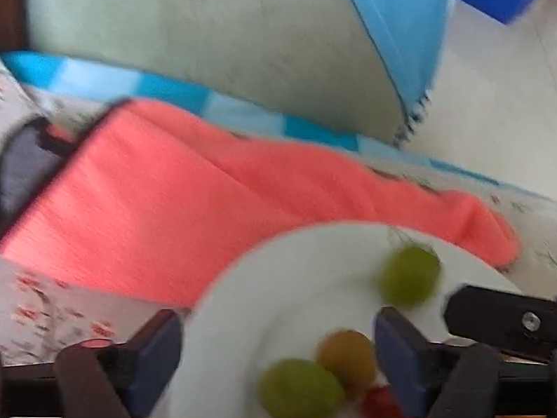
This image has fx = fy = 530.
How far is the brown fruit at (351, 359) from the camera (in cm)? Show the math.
Actual size ≈ 2.8 cm
Opposite edges: (328, 334), (372, 383)
Size in pixels = sqrt((372 - 328)^2 + (383 - 334)^2) = 66 px
Distance from the camera = focal length * actual size / size in pixels = 530 * 2.8 / 66 = 22.5 cm
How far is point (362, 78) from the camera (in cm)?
35.4
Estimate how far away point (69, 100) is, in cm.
33.5
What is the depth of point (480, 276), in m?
0.273
